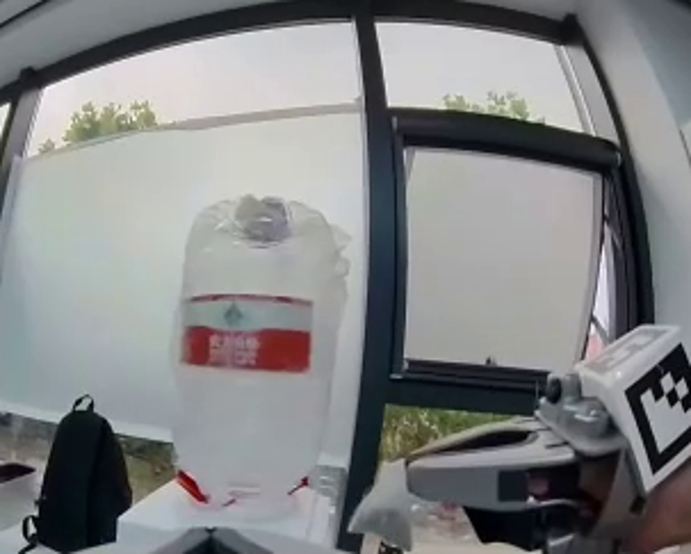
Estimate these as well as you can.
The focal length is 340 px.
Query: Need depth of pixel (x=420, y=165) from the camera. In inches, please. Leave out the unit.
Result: 51.1
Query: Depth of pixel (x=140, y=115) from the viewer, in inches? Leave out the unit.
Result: 53.1
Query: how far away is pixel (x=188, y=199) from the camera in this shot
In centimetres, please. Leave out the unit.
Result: 121.7
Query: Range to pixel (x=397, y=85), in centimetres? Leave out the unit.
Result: 137.6
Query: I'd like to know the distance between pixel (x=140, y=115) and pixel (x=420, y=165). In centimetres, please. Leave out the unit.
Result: 117.9
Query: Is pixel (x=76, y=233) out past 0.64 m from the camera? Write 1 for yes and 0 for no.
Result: 1
